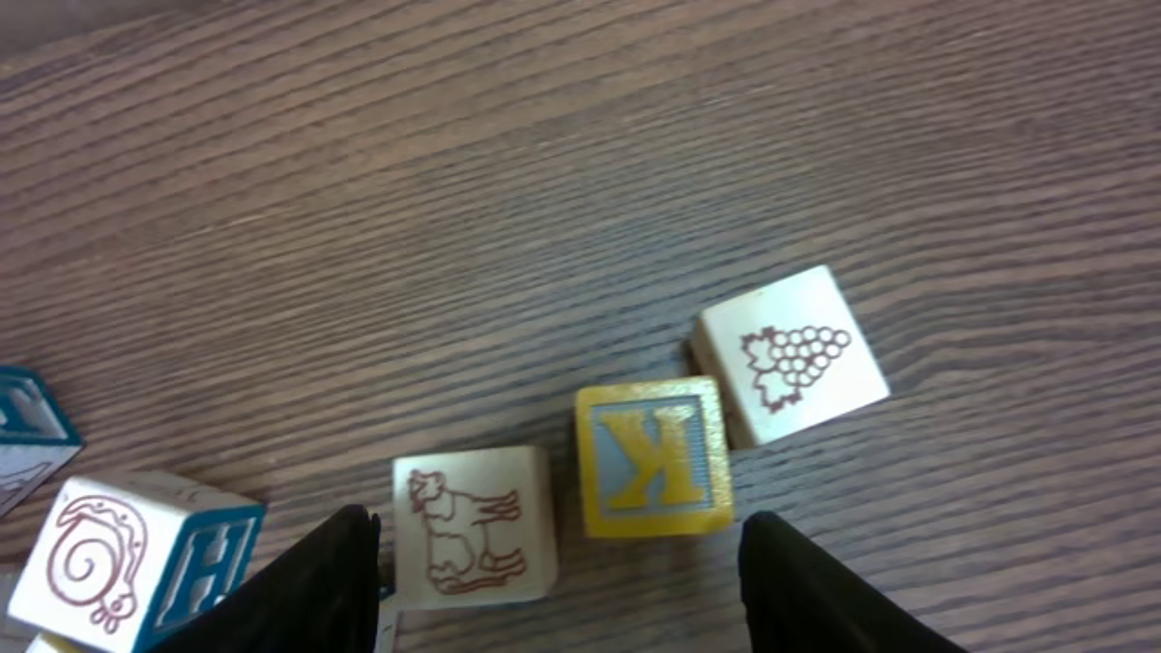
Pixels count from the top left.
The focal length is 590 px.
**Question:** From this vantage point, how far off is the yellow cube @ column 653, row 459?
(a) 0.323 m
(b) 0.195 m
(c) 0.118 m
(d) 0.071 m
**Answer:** (c) 0.118 m

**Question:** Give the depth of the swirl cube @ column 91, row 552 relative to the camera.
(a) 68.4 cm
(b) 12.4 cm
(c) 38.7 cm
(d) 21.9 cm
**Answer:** (b) 12.4 cm

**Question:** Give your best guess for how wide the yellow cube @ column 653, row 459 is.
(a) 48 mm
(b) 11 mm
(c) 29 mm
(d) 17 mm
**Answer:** (c) 29 mm

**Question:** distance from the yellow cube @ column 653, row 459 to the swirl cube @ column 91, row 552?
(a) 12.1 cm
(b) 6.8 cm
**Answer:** (a) 12.1 cm

